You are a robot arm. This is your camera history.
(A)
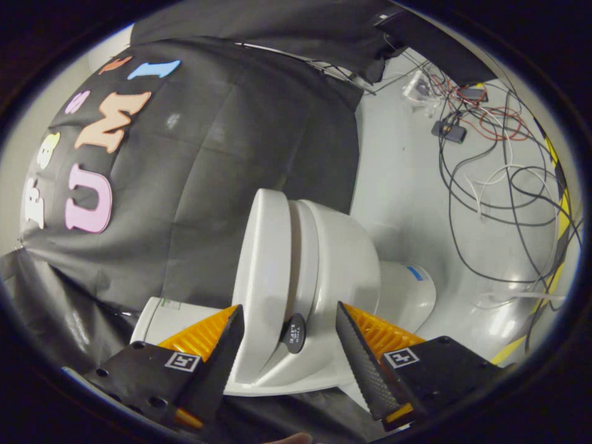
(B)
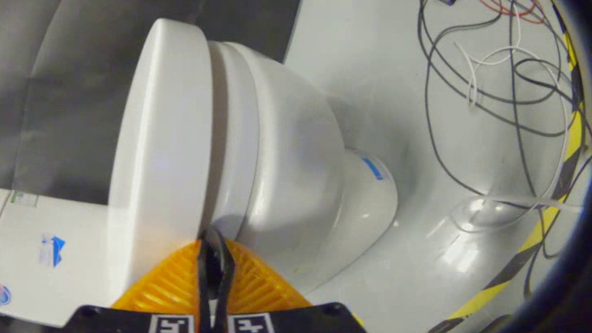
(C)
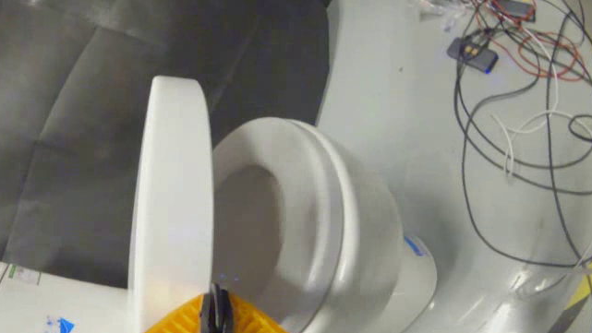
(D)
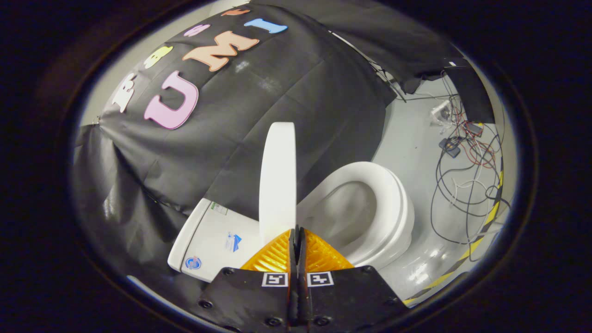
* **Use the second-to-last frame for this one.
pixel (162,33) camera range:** 587 millimeters
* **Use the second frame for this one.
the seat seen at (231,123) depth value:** 144 millimeters
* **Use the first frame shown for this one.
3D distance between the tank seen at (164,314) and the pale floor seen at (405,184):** 832 millimeters
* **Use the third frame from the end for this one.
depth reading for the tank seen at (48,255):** 269 millimeters
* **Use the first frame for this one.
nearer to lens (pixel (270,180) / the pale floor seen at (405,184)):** the pale floor seen at (405,184)
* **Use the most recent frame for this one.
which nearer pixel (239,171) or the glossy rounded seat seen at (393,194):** the glossy rounded seat seen at (393,194)
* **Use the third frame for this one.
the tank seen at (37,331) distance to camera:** 241 millimeters
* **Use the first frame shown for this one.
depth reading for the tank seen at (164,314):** 406 millimeters
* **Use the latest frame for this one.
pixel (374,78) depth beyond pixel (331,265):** 634 millimeters
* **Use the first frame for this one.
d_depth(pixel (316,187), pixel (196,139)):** 166 millimeters
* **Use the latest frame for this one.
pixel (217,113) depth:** 555 millimeters
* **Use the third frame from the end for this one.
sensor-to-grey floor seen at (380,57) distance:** 508 millimeters
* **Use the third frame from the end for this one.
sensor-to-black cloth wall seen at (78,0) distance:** 330 millimeters
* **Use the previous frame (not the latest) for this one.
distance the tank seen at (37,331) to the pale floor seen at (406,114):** 819 millimeters
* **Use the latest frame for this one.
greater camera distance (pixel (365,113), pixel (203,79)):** pixel (365,113)
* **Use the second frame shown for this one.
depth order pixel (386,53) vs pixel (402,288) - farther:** pixel (386,53)
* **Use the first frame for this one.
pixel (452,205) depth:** 383 millimeters
